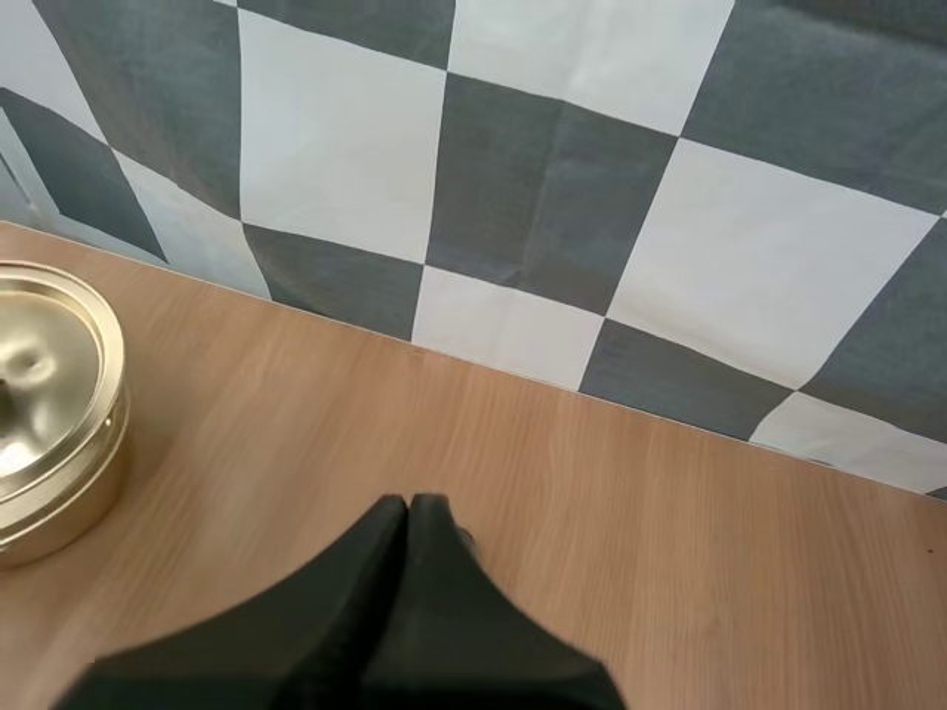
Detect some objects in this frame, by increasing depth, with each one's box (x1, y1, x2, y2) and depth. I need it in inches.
gold metal pot: [0, 262, 129, 568], 13.9 in
checkered cloth: [0, 0, 947, 493], 14.8 in

